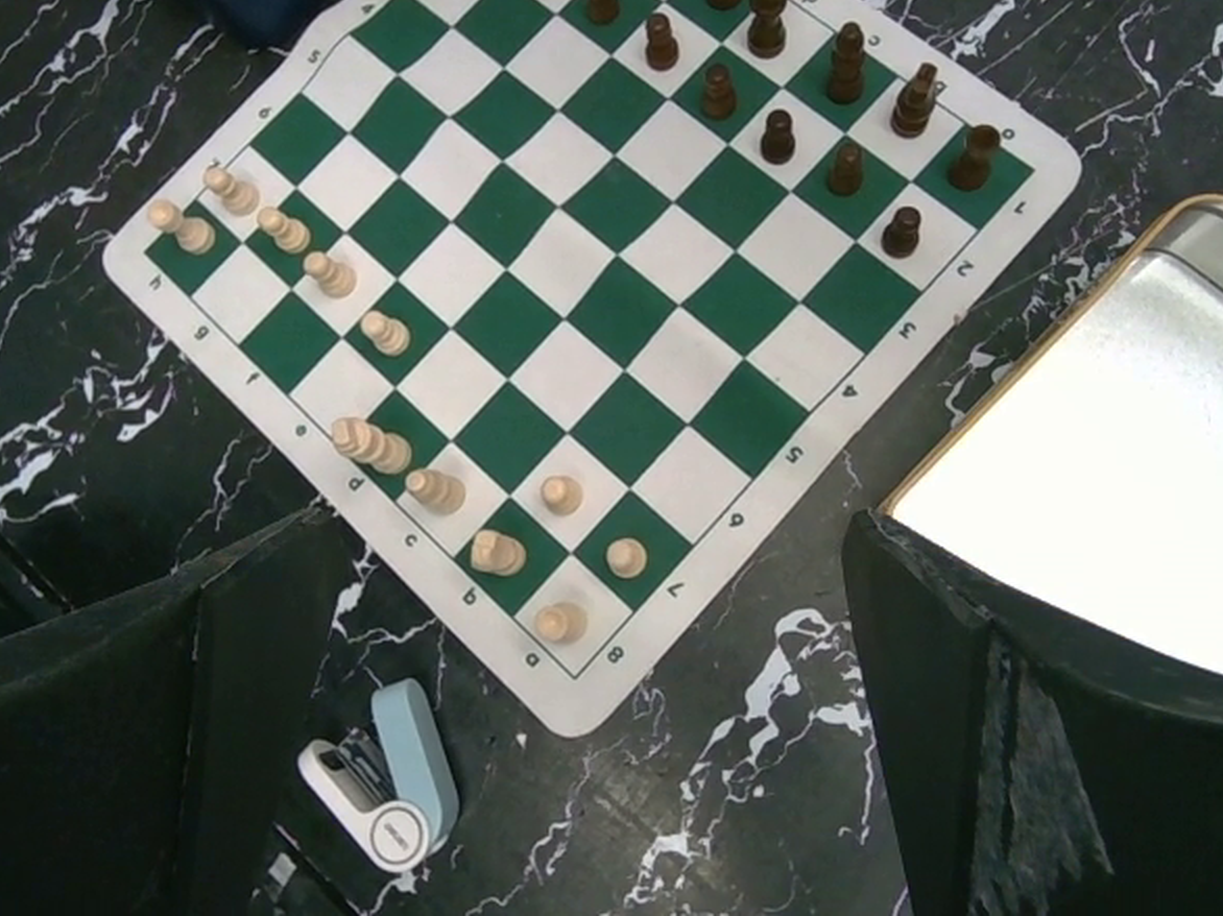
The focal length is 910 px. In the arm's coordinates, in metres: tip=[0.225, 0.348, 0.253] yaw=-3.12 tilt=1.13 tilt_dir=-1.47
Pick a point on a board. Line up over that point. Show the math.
Board: at (654, 301)
Spot straight below the gripper: (701, 603)
Offset right in the picture ≈ -0.016 m
Offset up in the picture ≈ 0.130 m
Picture right, in the arm's axes = (cos(yaw), sin(yaw)) = (cos(-3.12), sin(-3.12)) = (-1.000, -0.022)
Picture up, in the arm's axes = (-sin(yaw), cos(yaw)) = (0.022, -1.000)
Move = offset right * picture right + offset up * picture up = -0.016 * (-1.000, -0.022) + 0.130 * (0.022, -1.000) = (0.019, -0.130) m
New position = tip + move = (0.225, 0.348) + (0.019, -0.130) = (0.244, 0.218) m
Length of the move = sqrt(0.019^2 + (-0.130)^2) = 0.131 m
Already lined up (within 0.02 m)? 0.131 >= 0.02, so no
